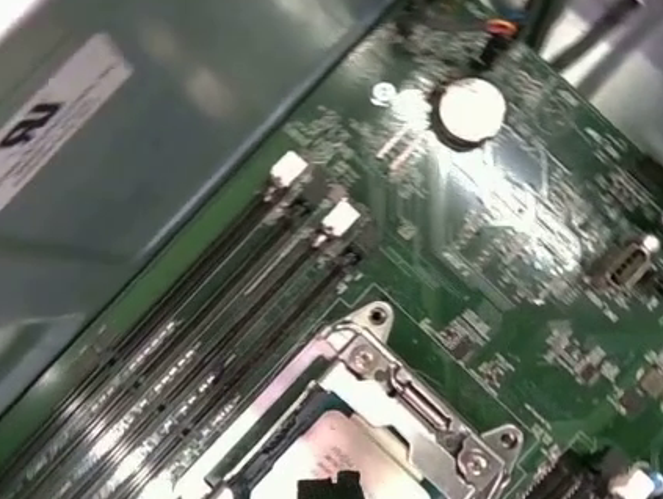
<question>How far back from the lens is the dull silver cpu cover located at (427, 410)?</question>
<answer>The distance between the camera and the dull silver cpu cover located at (427, 410) comes out to 0.19 m.</answer>
<question>How far back from the lens is pixel (2, 349)?</question>
<answer>The distance between the camera and pixel (2, 349) comes out to 0.15 m.</answer>
<question>How far back from the lens is pixel (414, 305)?</question>
<answer>The distance between the camera and pixel (414, 305) comes out to 0.20 m.</answer>
<question>How far back from the lens is pixel (413, 469)?</question>
<answer>The distance between the camera and pixel (413, 469) comes out to 0.19 m.</answer>
<question>How far back from the lens is pixel (192, 360)?</question>
<answer>The distance between the camera and pixel (192, 360) comes out to 0.19 m.</answer>
<question>How far back from the lens is pixel (33, 66)?</question>
<answer>The distance between the camera and pixel (33, 66) comes out to 0.07 m.</answer>
<question>What depth does the camera see pixel (355, 211) at?</question>
<answer>Relative to the camera, pixel (355, 211) sits at a depth of 0.18 m.</answer>
<question>How far back from the lens is pixel (43, 201)?</question>
<answer>From where the picture was taken, pixel (43, 201) is about 0.10 m away.</answer>
